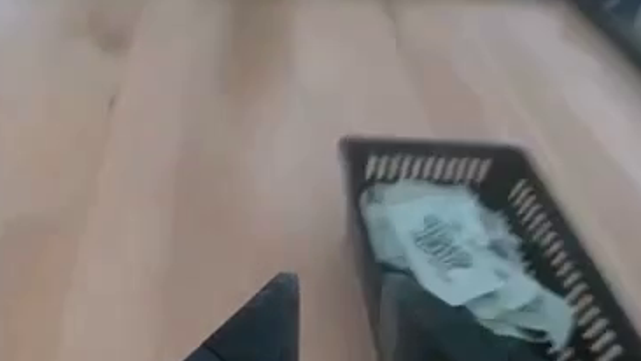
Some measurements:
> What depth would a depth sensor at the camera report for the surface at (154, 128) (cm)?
38.9 cm
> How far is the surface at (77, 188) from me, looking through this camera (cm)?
33.2 cm
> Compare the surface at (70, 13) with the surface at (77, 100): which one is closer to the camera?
the surface at (77, 100)
